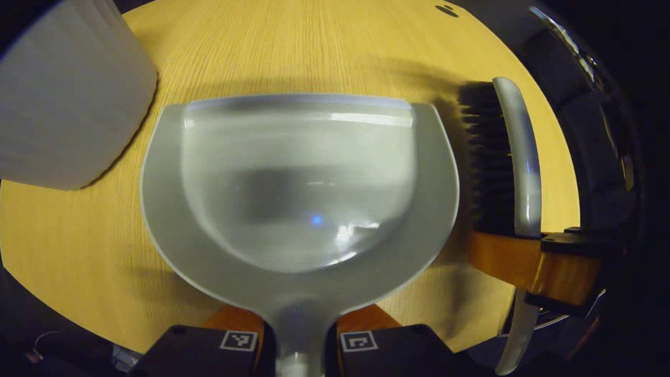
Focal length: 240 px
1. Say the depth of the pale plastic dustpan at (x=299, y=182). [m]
0.150 m
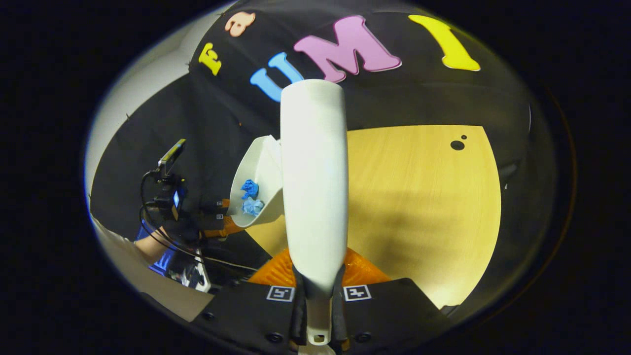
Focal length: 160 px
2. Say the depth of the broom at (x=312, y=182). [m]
0.081 m
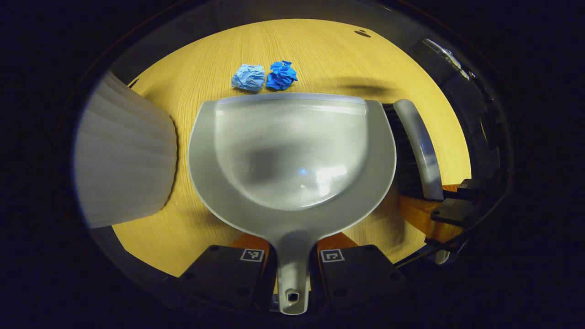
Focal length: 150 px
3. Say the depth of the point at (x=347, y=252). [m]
0.072 m
